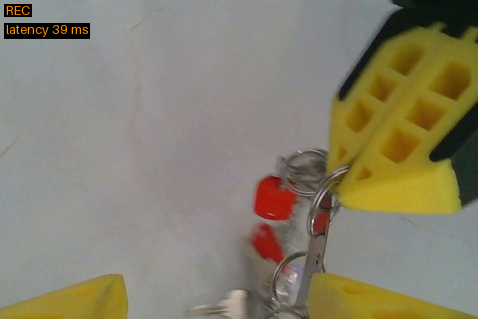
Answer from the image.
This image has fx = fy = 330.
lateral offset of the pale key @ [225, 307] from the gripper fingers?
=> Right: 0.7 cm
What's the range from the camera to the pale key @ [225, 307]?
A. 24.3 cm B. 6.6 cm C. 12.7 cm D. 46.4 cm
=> A. 24.3 cm
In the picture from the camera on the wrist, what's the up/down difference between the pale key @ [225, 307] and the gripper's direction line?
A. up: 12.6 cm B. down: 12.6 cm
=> B. down: 12.6 cm
